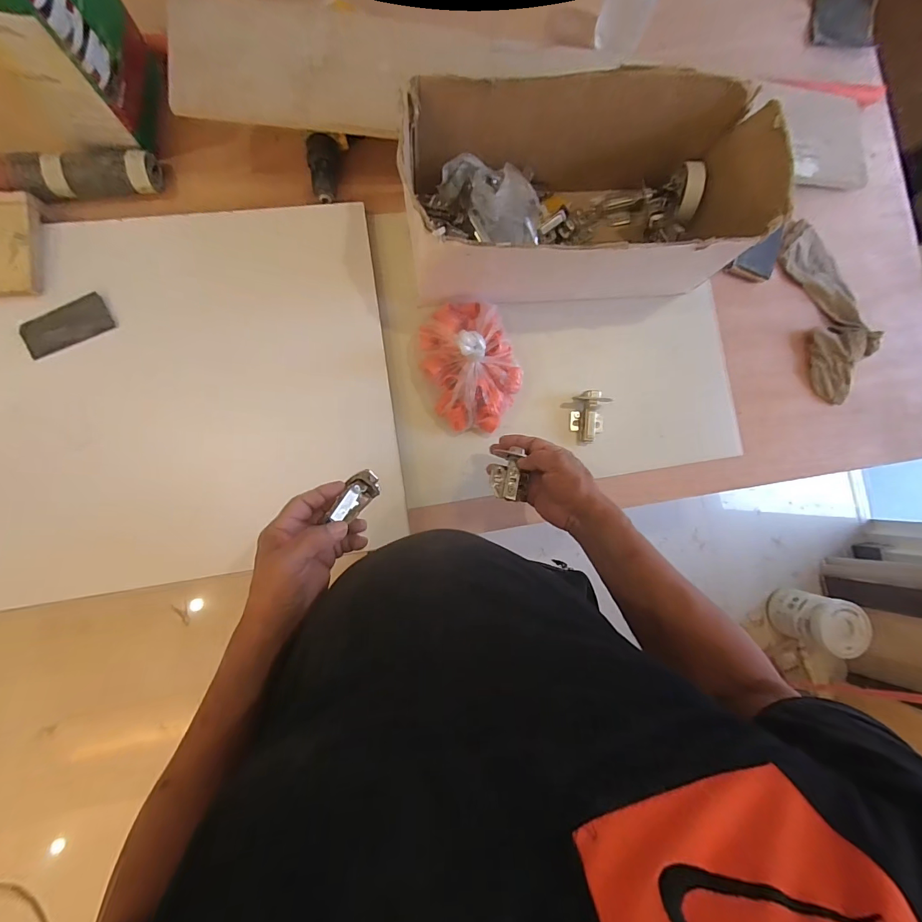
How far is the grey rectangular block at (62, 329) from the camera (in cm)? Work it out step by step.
Edge pixels: (25, 345), (110, 308)
Actual span ≈ 12.6 cm
Span in pixels = √((110 − 25)² + (345 − 308)²) = 93 px
Focal length ≈ 400 px
Depth = focal length × actual span ÷ span in pixels = 400 × 12.6 ÷ 93 = 54.2 cm
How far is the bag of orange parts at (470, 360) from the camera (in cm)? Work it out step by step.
Edge pixels: (473, 302), (473, 431)
Actual span ≈ 18.6 cm
Span in pixels = 431 − 302 = 129 px
Depth = focal length × actual span ÷ span in pixels = 400 × 18.6 ÷ 129 = 57.7 cm
